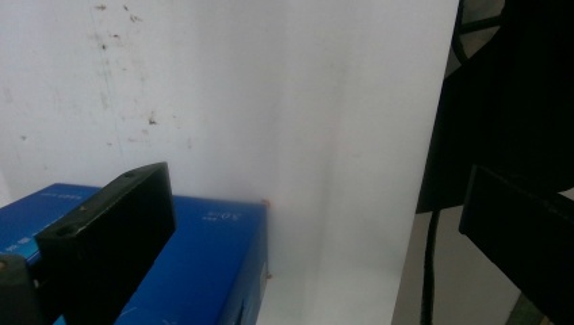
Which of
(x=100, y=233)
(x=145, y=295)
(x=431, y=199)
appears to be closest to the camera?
(x=100, y=233)

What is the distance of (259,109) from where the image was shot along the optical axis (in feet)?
0.860

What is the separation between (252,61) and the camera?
0.248 m

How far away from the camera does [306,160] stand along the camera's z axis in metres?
0.274

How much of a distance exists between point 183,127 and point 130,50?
0.080m

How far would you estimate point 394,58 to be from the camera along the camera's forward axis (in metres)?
0.232

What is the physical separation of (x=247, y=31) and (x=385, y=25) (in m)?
0.109

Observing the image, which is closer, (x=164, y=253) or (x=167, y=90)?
(x=164, y=253)

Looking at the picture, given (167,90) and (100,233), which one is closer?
(100,233)

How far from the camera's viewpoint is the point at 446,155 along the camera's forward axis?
406 mm

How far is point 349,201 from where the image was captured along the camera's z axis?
0.283 metres

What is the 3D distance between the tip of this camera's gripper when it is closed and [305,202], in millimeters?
181

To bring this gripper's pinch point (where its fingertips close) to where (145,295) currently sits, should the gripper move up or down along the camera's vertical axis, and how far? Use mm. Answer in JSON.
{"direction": "down", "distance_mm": 77}

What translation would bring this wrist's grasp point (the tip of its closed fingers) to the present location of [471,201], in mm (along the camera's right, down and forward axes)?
(46, 5, -24)

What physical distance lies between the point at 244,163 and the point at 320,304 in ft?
0.616

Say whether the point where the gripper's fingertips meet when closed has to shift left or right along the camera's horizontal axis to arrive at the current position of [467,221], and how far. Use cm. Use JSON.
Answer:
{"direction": "right", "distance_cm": 4.6}

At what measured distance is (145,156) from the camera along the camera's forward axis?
0.297m

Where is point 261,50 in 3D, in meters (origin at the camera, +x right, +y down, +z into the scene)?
(-0.020, -0.093, 0.244)

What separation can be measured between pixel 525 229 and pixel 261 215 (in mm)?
227

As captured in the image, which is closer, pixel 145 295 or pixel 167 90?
pixel 145 295

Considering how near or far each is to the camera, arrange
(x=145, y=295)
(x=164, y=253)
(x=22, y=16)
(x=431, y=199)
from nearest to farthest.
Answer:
(x=145, y=295) → (x=164, y=253) → (x=22, y=16) → (x=431, y=199)

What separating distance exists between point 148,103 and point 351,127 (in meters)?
0.190

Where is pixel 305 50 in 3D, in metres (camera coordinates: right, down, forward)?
(0.016, -0.091, 0.239)

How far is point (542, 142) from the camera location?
1.156 ft

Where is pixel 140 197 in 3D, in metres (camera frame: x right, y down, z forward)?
(-0.040, 0.010, 0.080)

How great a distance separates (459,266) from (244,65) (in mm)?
1100

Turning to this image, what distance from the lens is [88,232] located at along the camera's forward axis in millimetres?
62
